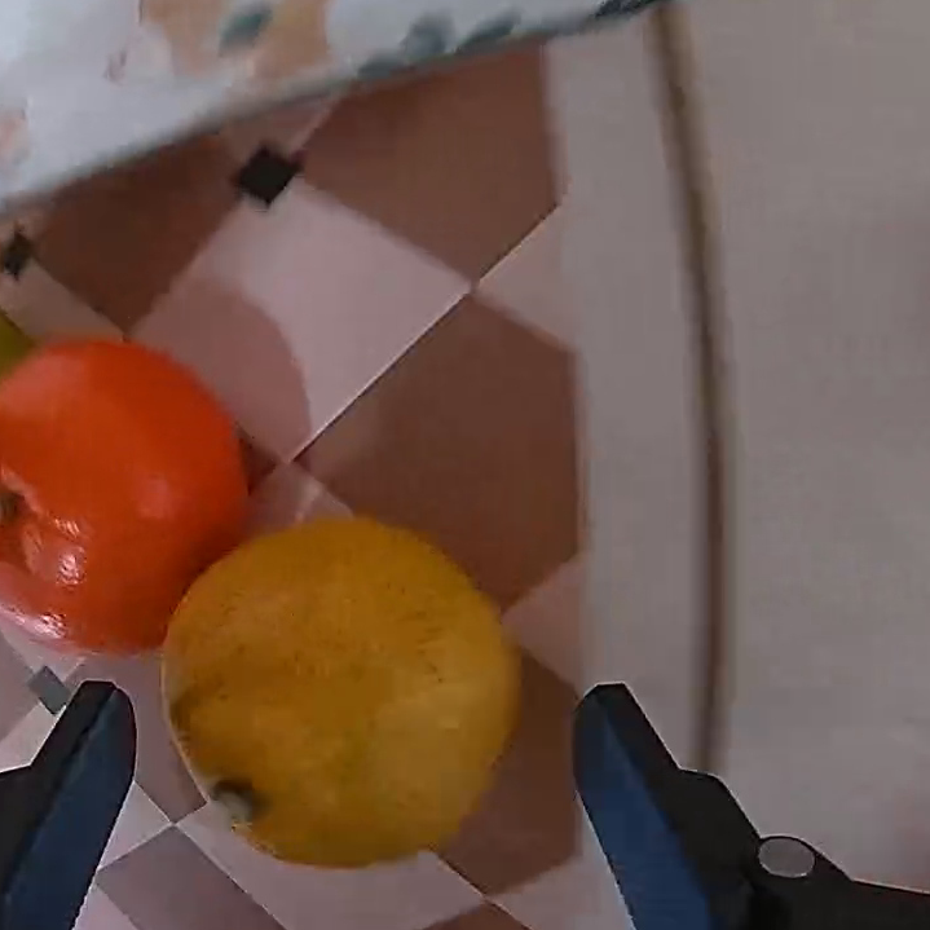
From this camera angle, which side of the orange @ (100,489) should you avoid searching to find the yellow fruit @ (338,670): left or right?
left
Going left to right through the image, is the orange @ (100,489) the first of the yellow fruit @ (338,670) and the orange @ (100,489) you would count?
yes
